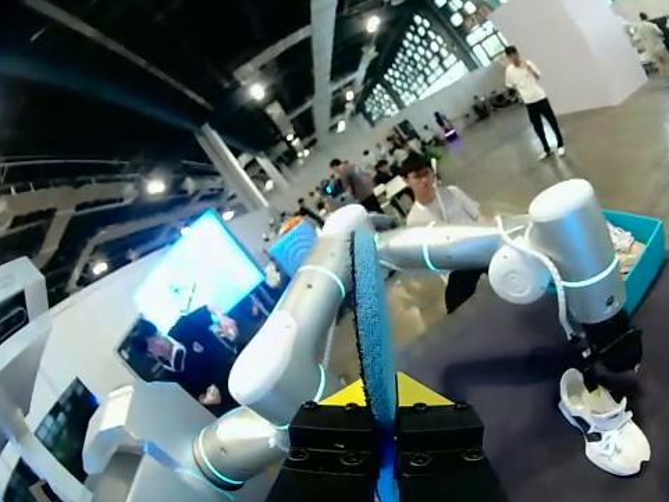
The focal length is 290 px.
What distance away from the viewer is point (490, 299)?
946 millimetres

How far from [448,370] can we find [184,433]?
0.766 meters

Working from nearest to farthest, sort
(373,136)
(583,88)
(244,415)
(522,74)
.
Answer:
(244,415) < (522,74) < (583,88) < (373,136)

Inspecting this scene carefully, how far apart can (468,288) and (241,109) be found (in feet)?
20.840

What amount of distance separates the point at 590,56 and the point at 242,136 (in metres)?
7.964

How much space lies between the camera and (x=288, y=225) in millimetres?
3635

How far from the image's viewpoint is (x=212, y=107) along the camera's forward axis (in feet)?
17.309

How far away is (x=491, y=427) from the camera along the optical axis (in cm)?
54.5

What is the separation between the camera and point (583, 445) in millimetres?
326

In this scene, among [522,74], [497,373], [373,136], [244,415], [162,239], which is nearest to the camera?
[244,415]

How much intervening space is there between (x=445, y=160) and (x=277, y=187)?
13.797ft

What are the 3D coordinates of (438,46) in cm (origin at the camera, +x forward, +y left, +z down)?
(577.4, -234.5, -527.3)

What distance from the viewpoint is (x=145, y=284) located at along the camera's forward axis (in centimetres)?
196.3

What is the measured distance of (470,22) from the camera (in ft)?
15.875

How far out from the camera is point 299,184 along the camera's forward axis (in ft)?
24.286

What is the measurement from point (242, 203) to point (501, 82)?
7042 mm

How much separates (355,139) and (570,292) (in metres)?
7.542

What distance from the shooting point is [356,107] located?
701.3 cm

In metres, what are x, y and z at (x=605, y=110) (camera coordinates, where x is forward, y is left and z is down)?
(3.119, -4.716, -2.750)

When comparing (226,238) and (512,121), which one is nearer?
(226,238)

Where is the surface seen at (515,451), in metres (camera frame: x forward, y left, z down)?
(0.444, -0.381, 0.450)

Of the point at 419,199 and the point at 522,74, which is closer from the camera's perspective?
the point at 419,199

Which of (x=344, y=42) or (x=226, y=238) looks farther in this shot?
(x=344, y=42)
